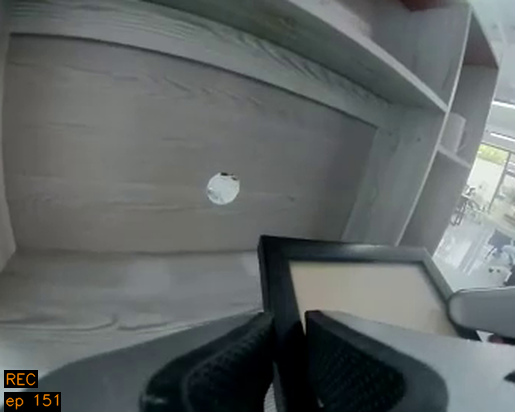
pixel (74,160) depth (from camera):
249 mm
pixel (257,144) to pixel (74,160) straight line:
249 mm
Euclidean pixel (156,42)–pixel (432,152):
441 mm
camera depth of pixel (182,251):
362 mm
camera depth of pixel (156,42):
222 mm
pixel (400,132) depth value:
377 mm
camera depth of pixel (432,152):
323 mm
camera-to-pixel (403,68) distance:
223 mm
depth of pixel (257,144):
340 mm
